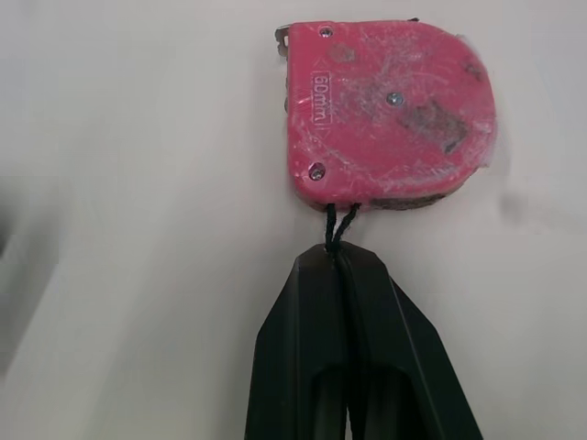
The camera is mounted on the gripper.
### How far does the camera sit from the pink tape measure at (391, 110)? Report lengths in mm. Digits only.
99

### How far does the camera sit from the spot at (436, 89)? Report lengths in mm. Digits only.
101

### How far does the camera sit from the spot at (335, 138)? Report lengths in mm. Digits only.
97

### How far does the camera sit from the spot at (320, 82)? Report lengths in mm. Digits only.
104

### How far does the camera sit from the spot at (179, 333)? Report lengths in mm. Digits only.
101

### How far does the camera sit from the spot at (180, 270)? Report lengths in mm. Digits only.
107

